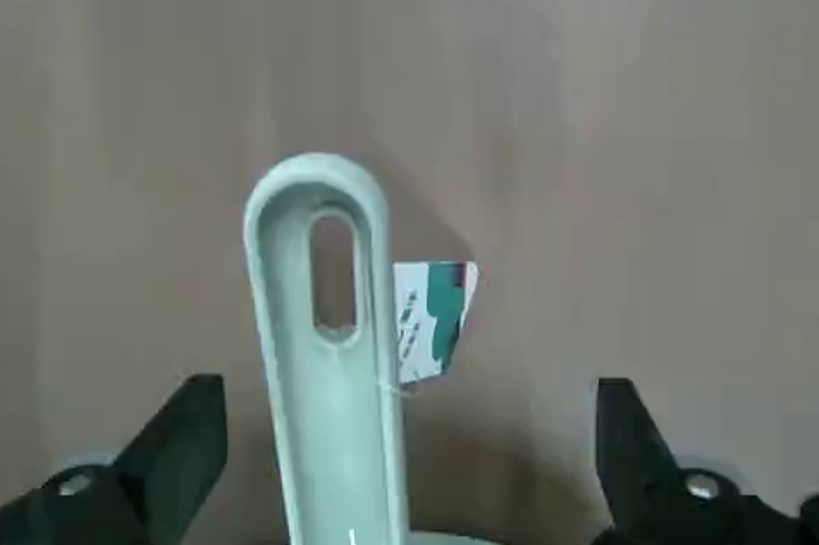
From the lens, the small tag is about 22.9 centimeters away.
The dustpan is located 3.7 centimeters from the end effector's fingertips.
